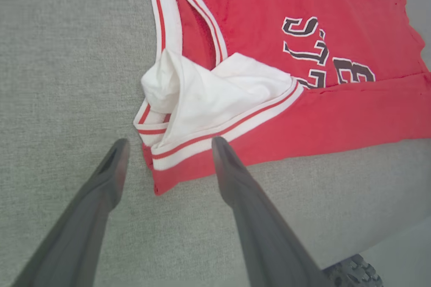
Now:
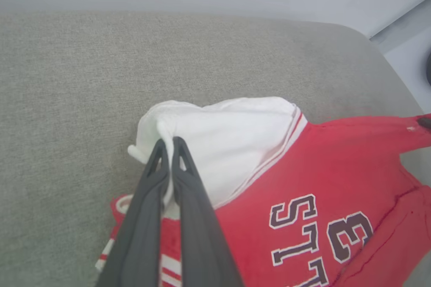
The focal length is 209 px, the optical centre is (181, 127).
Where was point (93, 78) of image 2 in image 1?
out of view
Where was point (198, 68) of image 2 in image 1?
out of view
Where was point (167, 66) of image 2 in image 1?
out of view
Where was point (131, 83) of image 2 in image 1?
out of view
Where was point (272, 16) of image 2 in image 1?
out of view
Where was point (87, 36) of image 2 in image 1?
out of view
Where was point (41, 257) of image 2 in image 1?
[86, 40]
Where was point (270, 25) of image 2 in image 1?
out of view
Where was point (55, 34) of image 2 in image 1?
out of view
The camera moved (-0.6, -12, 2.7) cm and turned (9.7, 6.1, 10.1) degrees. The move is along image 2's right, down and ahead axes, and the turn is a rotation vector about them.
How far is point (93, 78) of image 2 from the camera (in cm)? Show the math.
Same point in image 1: out of view, so can't triangulate
Depth by eye: about 21.9 cm
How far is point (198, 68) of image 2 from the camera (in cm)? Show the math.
Same point in image 1: out of view, so can't triangulate
Depth by eye: about 27.0 cm
